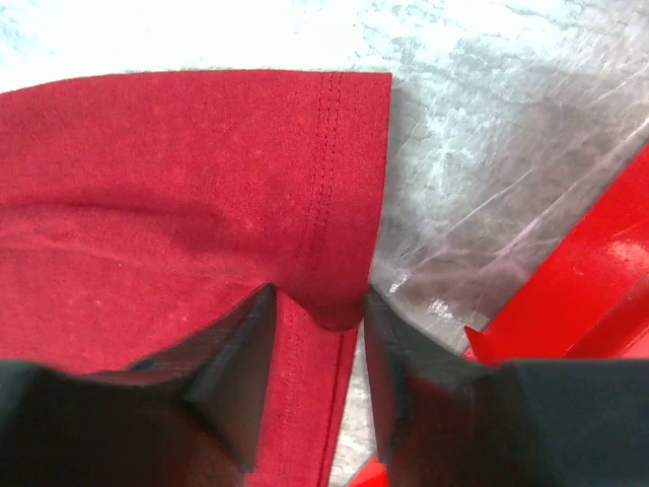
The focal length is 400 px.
my fingertips and the fabric near (163, 193): how far apart?
6.9 centimetres
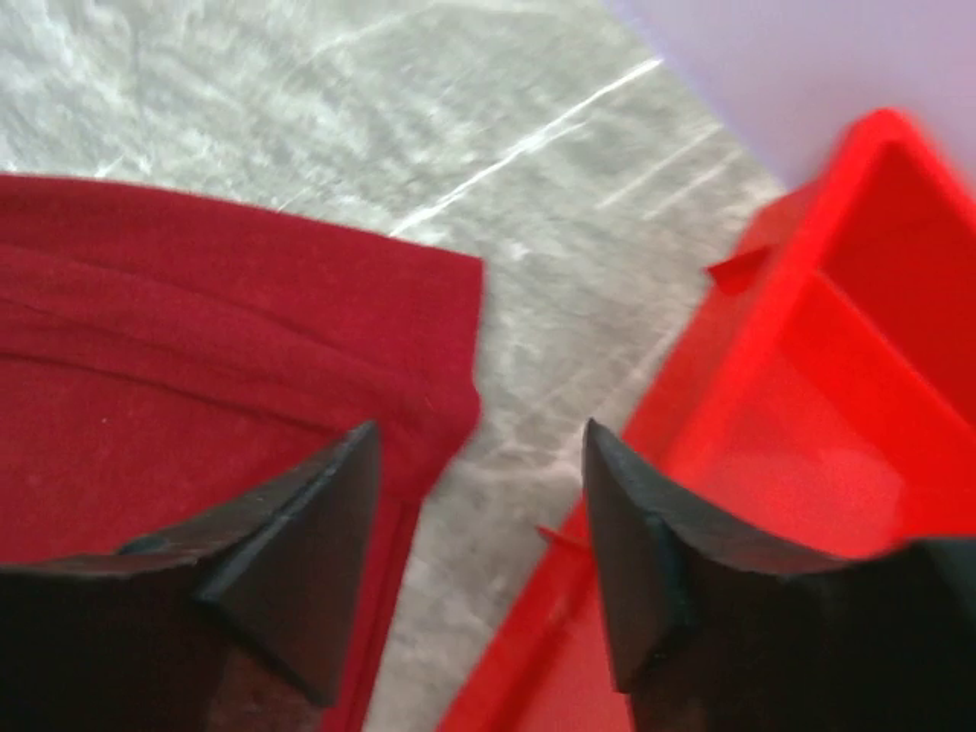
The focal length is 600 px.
my fingertips and the fabric near (194, 342): how far apart?
10.3 centimetres
